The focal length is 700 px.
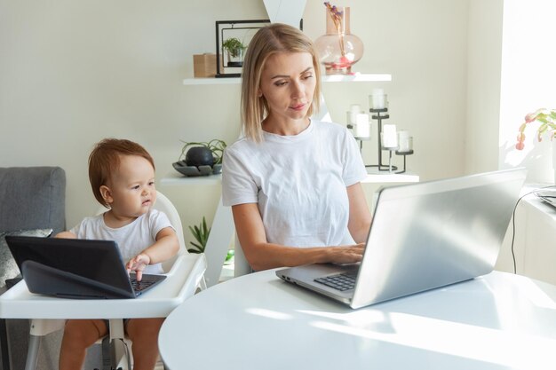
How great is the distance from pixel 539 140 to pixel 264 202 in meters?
1.11

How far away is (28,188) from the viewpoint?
3.06 meters

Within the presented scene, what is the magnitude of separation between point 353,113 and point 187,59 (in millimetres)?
798

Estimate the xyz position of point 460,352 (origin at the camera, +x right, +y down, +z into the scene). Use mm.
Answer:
(282, 260, 1084)

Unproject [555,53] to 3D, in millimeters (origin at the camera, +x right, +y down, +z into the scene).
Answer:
(980, -464, 2475)

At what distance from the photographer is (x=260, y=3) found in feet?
9.99

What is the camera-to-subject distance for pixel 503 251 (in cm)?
263

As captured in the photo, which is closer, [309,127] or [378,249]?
[378,249]

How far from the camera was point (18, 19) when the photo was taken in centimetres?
317

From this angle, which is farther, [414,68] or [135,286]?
[414,68]

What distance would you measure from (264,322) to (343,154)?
84 cm

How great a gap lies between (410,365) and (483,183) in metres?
0.39

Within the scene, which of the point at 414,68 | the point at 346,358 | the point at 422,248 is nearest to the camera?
the point at 346,358

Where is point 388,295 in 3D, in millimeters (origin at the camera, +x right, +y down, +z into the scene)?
(204, 205, 1292)

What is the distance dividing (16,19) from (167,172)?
97cm

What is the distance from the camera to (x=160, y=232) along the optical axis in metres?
1.90

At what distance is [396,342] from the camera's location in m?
1.13

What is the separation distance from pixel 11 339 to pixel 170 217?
0.84 m

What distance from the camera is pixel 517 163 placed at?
2.55 m

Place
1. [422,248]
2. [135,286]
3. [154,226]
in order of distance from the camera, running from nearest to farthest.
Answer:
1. [422,248]
2. [135,286]
3. [154,226]

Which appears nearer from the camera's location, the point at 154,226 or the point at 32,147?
the point at 154,226

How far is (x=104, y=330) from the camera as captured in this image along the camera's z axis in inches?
69.6

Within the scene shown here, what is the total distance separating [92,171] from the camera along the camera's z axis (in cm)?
192
